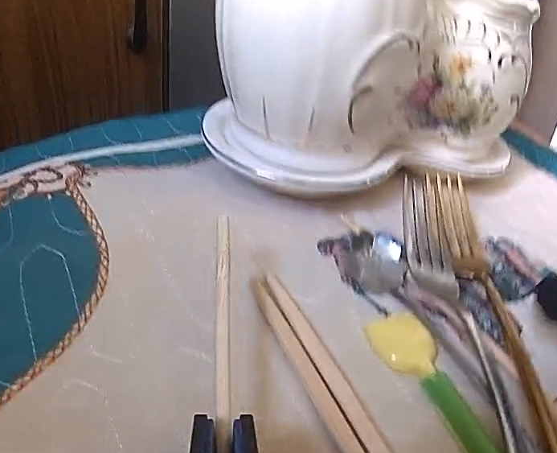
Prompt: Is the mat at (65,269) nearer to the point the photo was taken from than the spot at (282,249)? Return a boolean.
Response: True

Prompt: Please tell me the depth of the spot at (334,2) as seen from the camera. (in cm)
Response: Approximately 17.1 cm.

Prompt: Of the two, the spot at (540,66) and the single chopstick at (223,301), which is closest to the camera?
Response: the single chopstick at (223,301)

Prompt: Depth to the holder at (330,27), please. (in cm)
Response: The camera is 17.7 cm from the holder at (330,27).

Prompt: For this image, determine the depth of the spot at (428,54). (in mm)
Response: Roughly 206 mm from the viewpoint.

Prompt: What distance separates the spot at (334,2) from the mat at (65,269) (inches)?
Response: Just about 5.7 in.

